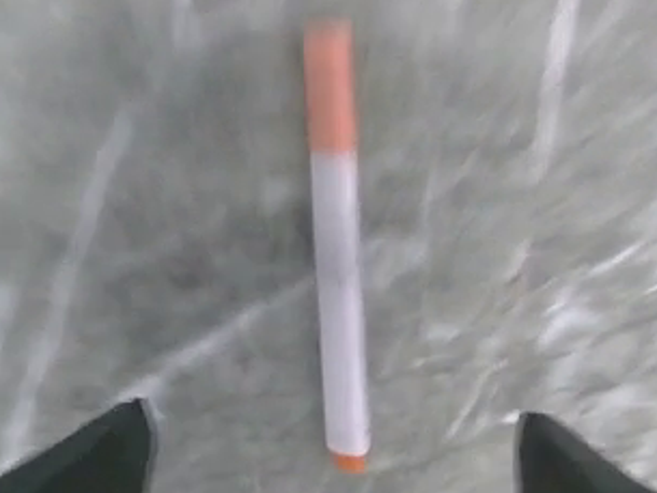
Operator: Which of the two, the spot at pixel (449,61) or the spot at pixel (132,5), is further from the camera? Tell me briefly.
Robot: My answer is the spot at pixel (449,61).
Operator: How much distance separates the camera from the spot at pixel (535,463)? Tell me briefly.
Robot: 13.1 cm, roughly.
Operator: From where the camera stands, is the spot at pixel (65,395) or the spot at pixel (457,328) closer? Tell me briefly.
Robot: Should be the spot at pixel (65,395).
Operator: Does the gap between the lens and the spot at pixel (149,272) exceed 9.9 cm? Yes or no?
Robot: yes
Operator: Tell me how far into the scene the spot at pixel (623,102) sits, measured from the camera. Tell me briefly.
Robot: Close to 26.2 cm.
